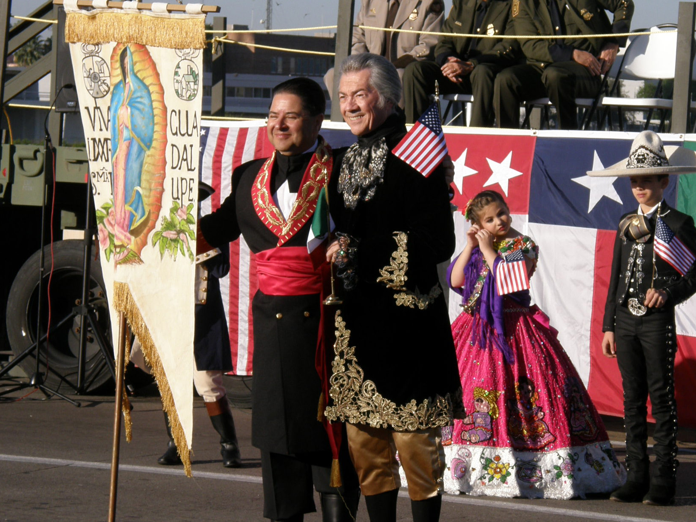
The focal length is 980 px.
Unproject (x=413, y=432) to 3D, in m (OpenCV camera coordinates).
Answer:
(0.21, 0.56, 3.20)

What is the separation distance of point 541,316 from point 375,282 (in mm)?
2471

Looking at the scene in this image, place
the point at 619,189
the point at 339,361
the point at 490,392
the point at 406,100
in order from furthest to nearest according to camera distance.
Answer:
the point at 406,100, the point at 619,189, the point at 490,392, the point at 339,361

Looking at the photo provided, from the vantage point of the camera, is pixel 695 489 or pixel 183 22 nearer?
pixel 183 22

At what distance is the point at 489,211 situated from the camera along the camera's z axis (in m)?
5.38

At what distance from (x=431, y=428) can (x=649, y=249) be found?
7.72 ft

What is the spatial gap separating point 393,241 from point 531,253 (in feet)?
7.64

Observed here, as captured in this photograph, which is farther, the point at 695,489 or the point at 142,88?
the point at 695,489

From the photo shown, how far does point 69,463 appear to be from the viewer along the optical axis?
5.61 m

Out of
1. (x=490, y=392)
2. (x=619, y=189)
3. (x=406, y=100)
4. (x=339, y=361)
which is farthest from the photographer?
(x=406, y=100)

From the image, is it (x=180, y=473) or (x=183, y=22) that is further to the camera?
(x=180, y=473)

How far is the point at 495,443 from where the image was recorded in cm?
515

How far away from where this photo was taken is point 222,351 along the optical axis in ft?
18.3

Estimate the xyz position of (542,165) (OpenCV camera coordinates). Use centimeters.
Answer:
(134, -66, 676)

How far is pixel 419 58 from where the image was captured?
318 inches

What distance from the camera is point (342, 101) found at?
3295mm

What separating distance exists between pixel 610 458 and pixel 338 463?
99.1 inches

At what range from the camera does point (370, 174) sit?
10.6 ft

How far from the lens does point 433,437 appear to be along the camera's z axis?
10.7 feet

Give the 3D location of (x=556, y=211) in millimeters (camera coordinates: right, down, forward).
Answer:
(1428, -339, 6743)

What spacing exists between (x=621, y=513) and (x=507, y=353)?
98 centimetres

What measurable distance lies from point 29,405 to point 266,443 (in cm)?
459

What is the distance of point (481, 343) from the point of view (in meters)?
5.30
